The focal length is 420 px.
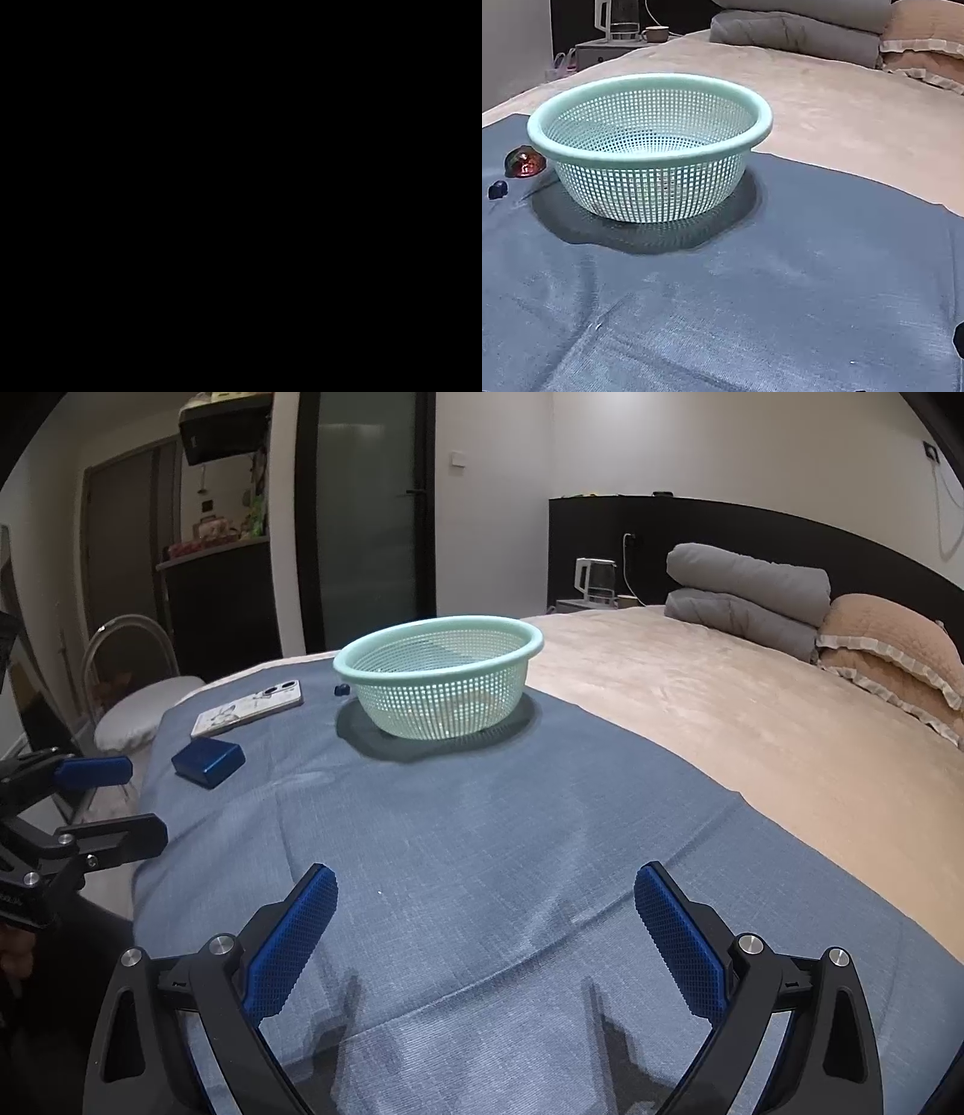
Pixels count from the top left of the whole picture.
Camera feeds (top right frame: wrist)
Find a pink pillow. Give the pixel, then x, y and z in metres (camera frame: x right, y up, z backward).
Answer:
(961,47), at (0.838, 0.558, -1.230)

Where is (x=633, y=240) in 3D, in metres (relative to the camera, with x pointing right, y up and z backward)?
(-0.066, -0.032, -0.303)

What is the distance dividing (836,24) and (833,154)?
1049mm

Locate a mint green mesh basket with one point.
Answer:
(650, 146)

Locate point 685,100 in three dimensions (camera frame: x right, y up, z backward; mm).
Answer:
(-36, 98, -418)

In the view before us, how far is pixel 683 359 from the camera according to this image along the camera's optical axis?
0.676 ft

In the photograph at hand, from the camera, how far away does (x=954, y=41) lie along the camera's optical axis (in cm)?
123.8

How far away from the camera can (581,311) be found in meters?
0.230

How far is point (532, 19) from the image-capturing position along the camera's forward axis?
6.318 ft

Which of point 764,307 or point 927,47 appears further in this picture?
point 927,47

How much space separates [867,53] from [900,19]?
20.2 cm

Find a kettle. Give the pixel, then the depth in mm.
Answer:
(617, 17), 1698 mm

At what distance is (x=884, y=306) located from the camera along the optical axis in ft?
0.852

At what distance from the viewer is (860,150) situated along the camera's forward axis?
0.515 meters

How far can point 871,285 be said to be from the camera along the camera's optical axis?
10.97 inches

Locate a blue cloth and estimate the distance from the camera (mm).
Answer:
(684, 352), 210 mm

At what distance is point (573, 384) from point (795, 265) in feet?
0.562

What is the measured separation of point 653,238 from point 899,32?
137.3cm

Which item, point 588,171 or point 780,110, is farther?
point 780,110

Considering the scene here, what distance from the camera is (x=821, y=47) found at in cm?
135.0

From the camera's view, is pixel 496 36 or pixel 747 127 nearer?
pixel 747 127

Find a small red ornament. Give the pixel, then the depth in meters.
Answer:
[525,162], 0.399 meters
